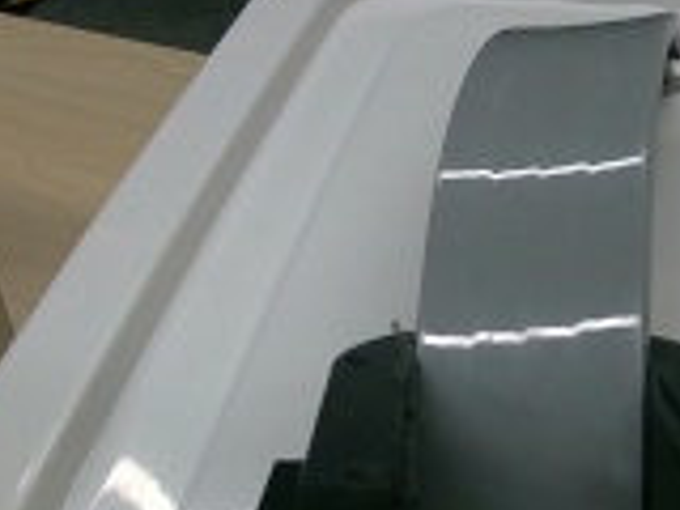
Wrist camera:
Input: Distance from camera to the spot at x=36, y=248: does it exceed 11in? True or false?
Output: true
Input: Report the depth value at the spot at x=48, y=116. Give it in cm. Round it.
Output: Approximately 44cm.
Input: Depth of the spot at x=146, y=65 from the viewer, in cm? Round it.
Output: About 47cm from the camera.
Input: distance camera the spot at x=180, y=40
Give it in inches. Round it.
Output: 64in or so.
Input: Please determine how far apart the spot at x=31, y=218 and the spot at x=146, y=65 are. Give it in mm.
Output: About 110mm, straight-line.
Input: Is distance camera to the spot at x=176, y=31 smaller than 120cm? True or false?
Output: false
